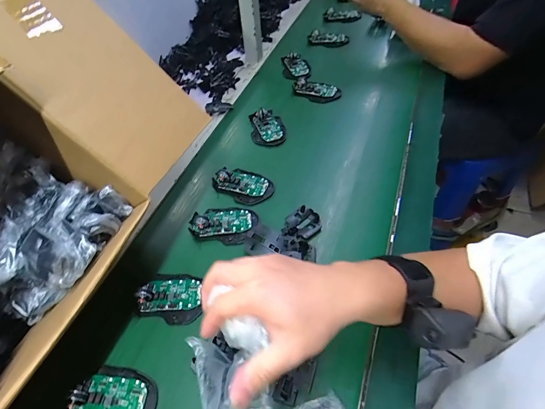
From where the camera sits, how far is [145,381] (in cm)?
37.5

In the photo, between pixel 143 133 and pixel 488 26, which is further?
pixel 488 26

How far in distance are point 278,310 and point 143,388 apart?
9.44 inches

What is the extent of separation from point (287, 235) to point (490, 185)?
0.979 metres

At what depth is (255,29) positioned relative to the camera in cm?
80.7

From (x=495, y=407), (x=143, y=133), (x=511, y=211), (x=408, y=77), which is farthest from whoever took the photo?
(x=511, y=211)

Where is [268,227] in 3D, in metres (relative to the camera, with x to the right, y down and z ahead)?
(-0.009, 0.038, 0.496)

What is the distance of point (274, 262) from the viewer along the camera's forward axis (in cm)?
29.5

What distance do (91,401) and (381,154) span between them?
0.602 meters

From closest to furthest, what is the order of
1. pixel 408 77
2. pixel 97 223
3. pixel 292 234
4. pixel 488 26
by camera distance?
pixel 97 223 < pixel 292 234 < pixel 488 26 < pixel 408 77

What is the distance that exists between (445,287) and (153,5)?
1.161 meters

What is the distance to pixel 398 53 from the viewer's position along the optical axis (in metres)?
0.804

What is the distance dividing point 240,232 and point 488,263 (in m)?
0.320

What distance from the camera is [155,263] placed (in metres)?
0.580

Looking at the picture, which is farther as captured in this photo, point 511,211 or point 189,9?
point 511,211

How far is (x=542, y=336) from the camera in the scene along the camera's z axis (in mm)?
261

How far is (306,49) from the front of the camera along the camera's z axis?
0.891m

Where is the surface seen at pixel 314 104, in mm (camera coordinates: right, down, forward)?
(92, -231, 730)

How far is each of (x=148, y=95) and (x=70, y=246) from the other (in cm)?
23.6

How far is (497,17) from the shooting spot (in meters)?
0.634

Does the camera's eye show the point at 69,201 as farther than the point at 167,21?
No

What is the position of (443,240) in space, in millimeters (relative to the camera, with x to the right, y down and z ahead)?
(618, 133, 1202)

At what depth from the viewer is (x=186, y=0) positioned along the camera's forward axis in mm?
992
